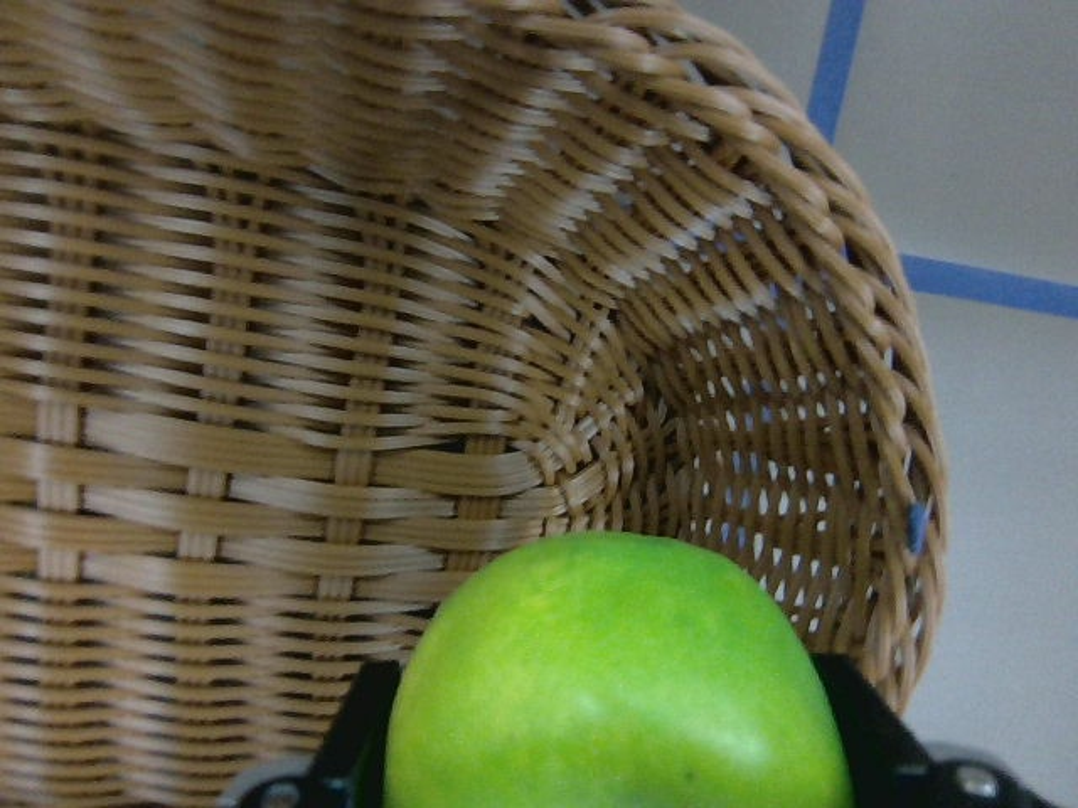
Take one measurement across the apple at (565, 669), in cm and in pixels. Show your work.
Real size ≈ 7.3 cm
Endpoints: (405, 669), (814, 669)
Size in pixels = 814 - 405 = 409 px
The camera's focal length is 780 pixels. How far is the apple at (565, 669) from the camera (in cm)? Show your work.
Depth = focal length * real size / size in pixels = 780 * 7.3 / 409 = 13.9 cm
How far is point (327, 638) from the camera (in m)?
0.205
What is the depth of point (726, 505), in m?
0.207
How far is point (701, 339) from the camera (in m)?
0.193
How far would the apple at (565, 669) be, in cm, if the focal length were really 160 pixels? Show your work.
Depth = focal length * real size / size in pixels = 160 * 7.3 / 409 = 2.9 cm
